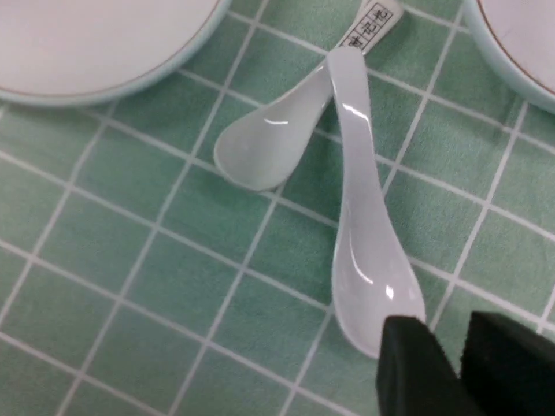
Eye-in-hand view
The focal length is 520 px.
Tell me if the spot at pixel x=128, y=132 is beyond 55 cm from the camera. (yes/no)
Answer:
no
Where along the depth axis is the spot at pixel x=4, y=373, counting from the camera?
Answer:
24.4 cm
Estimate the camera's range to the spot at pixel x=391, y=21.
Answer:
27.5 cm
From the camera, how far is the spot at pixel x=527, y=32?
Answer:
28.1 cm
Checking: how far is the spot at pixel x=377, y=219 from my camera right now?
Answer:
25.2 cm
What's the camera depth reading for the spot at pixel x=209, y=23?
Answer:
25.7 cm
